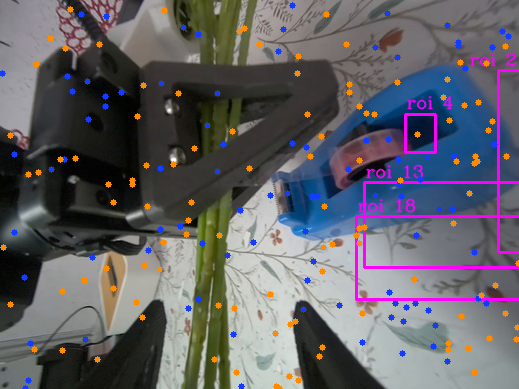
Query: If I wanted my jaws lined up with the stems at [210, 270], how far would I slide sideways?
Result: Left: 0.4 inches
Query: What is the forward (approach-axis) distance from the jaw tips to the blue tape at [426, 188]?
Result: 1.0 inches
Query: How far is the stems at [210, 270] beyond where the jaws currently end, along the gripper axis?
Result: 0.3 inches
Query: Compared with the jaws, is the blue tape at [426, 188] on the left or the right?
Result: Right
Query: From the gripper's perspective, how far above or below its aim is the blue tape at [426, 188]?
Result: Up: 1.8 inches
